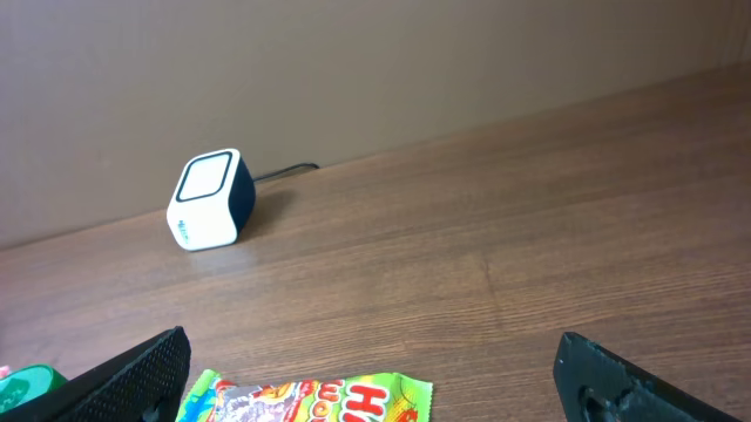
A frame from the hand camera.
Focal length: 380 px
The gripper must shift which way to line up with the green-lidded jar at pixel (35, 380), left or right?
I'd say left.

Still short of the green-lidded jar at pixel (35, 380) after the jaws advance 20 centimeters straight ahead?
no

